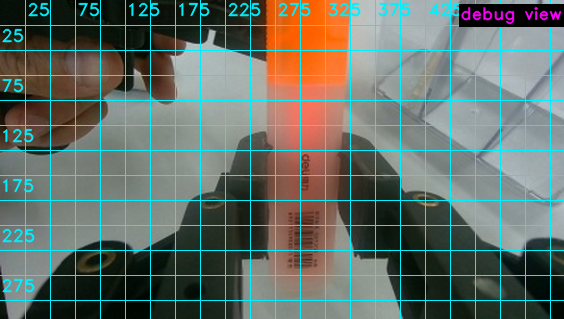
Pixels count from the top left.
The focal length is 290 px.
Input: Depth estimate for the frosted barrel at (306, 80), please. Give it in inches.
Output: 3.0
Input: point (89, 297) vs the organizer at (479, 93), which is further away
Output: organizer at (479, 93)
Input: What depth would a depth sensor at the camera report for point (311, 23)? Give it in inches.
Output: 2.8
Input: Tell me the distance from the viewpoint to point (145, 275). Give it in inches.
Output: 2.5
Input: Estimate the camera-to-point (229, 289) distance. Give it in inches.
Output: 1.9
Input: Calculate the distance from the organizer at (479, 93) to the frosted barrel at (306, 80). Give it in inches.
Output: 4.8
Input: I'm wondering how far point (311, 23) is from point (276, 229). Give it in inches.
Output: 2.3
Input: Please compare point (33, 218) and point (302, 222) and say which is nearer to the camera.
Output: point (302, 222)
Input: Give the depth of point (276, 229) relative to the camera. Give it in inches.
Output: 3.4
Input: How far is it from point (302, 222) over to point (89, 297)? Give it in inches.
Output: 2.1
